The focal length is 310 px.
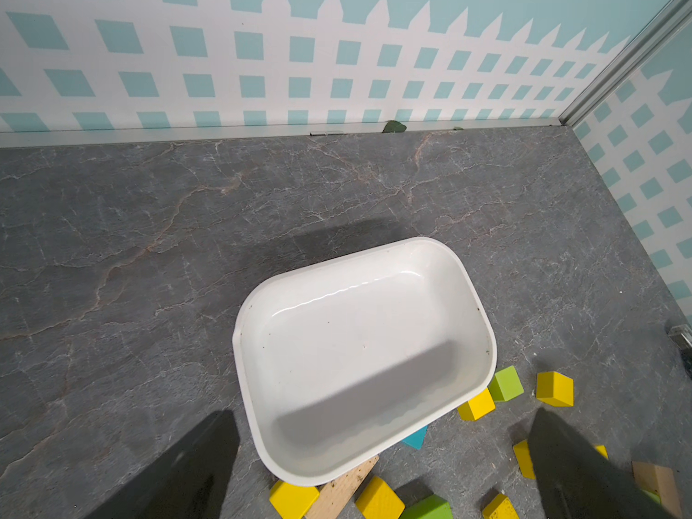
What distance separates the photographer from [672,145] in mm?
484

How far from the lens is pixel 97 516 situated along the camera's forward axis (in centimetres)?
6.4

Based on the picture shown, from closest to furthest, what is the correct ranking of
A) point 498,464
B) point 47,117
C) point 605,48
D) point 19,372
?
1. point 19,372
2. point 498,464
3. point 47,117
4. point 605,48

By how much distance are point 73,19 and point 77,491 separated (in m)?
0.38

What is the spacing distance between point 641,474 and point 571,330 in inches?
6.90

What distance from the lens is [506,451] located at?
0.33 metres

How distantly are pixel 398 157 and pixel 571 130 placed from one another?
432 mm

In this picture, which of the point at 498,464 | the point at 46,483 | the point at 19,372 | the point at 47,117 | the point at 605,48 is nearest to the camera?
the point at 46,483

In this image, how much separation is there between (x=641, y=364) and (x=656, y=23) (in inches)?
21.01

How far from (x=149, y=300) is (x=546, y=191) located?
0.60m

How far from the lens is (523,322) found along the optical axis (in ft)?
1.32

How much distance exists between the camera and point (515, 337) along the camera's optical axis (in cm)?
39.0

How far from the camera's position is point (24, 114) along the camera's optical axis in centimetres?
37.3

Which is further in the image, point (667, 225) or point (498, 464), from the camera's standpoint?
point (667, 225)

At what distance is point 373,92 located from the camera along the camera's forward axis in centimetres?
46.3

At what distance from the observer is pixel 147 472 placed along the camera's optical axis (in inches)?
2.91

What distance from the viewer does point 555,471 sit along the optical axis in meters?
0.08

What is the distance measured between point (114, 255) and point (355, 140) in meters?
0.32

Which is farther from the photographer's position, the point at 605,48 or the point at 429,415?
the point at 605,48

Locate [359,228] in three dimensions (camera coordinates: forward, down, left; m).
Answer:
(0.404, -0.039, -0.020)

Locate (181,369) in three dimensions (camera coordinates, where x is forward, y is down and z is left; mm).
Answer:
(308, 96, 151)

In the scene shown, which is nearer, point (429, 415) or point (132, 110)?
point (429, 415)

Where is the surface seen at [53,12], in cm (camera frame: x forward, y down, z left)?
(30.2, -20.6, 25.6)
